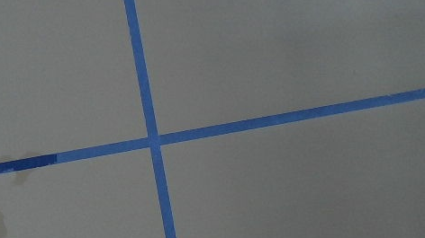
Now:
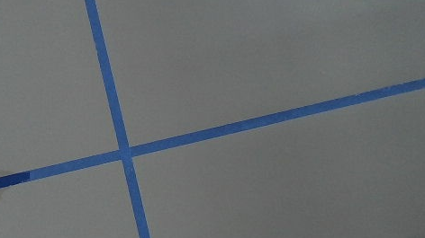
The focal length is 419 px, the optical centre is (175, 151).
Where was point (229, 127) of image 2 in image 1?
[259, 121]
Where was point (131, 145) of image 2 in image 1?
[159, 133]
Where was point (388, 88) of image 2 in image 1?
[421, 90]
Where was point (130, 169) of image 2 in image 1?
[157, 157]
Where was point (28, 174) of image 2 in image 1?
[55, 157]
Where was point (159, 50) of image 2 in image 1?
[193, 40]
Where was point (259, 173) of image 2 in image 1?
[287, 169]
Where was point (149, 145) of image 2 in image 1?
[178, 135]
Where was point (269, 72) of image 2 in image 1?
[303, 67]
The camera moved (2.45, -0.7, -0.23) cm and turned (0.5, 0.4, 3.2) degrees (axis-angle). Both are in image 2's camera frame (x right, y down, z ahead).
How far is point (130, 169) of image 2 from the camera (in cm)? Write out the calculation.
Same point in image 1: (157, 157)
Lens distortion: small
Corrected for the turn = (157, 157) rotated by (-0.5, -0.4, -3.2) degrees = (155, 162)
Disparity in x = 155 - 130 = 25 px
Pixels from centre = 155 - 175 = -20 px
Depth = (focal length * move right - pixels from centre * move ahead) / disparity = (419 * 2.45 - (-20) * (-0.23)) / 25 = (1026.55 - 4.6) / 25 = 1021.95 / 25 = 40.9 cm
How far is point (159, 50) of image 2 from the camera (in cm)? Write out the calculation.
Same point in image 1: (193, 40)
Lens distortion: small
Corrected for the turn = (193, 40) rotated by (-0.5, -0.4, -3.2) degrees = (184, 43)
Disparity in x = 184 - 159 = 25 px
Pixels from centre = 184 - 175 = 9 px
Depth = (focal length * move right - pixels from centre * move ahead) / disparity = (419 * 2.45 - 9 * (-0.23)) / 25 = (1026.55 - (-2.07)) / 25 = 1028.62 / 25 = 41.1 cm
